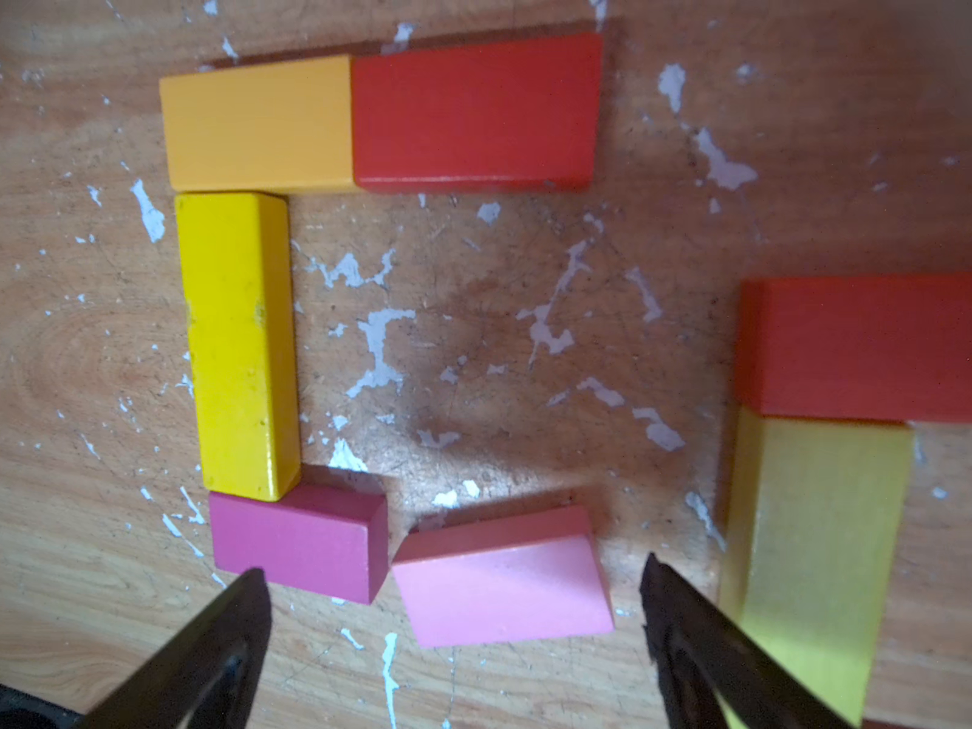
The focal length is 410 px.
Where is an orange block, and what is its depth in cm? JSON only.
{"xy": [257, 123], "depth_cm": 11.2}
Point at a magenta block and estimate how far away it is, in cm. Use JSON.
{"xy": [295, 543], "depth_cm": 13.4}
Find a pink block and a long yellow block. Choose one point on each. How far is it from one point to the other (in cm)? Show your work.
Pink block: at (500, 587), depth ≈ 12.0 cm
Long yellow block: at (239, 344), depth ≈ 12.7 cm
Offset in the image plane ≈ 10.5 cm
Depth offset = 12.7 - 12.0 = 0.7 cm
Distance = √(offset in the image plane² + depth offset²) = √(10.5² + 0.7²) = 10.5 cm
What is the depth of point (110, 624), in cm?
19.0
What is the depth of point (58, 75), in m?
0.144
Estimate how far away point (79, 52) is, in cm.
14.0
